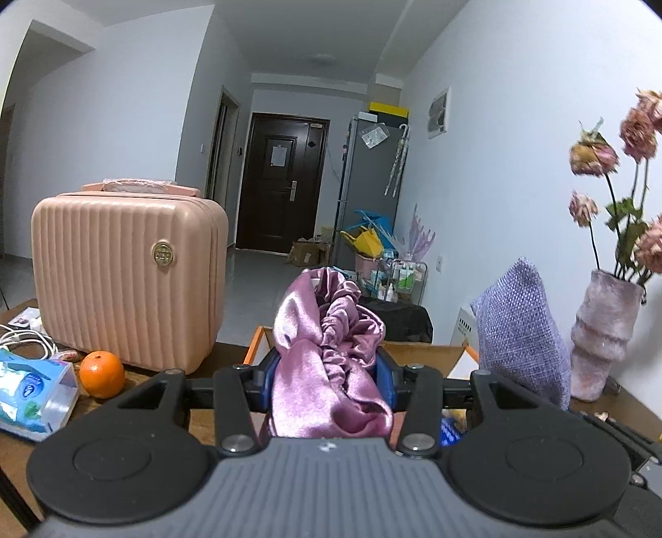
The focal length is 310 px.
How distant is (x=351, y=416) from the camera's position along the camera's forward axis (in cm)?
9.5

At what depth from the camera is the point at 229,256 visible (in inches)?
162.43

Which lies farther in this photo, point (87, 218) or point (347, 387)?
point (87, 218)

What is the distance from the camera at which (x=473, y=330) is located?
1.249 meters

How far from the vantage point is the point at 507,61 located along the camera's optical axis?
3.281 ft

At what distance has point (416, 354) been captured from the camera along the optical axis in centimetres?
44.8

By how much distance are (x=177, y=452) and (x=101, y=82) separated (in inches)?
134.14

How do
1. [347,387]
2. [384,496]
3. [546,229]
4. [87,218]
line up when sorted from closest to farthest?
[384,496], [347,387], [87,218], [546,229]

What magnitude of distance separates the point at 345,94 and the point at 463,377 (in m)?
4.520

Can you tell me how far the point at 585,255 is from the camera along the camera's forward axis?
66.6 cm

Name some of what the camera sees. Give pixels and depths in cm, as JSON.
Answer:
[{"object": "box", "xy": [434, 351], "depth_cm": 45.0}]

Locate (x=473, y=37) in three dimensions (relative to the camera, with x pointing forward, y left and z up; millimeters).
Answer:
(1299, -878, 1455)

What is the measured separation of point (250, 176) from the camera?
4386 millimetres

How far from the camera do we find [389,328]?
1148 mm

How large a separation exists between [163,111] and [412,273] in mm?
2363

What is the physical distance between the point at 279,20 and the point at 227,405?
3.330m

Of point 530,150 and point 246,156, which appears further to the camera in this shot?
point 246,156

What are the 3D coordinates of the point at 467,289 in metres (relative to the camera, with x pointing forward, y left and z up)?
(1.397, -0.671, -0.060)
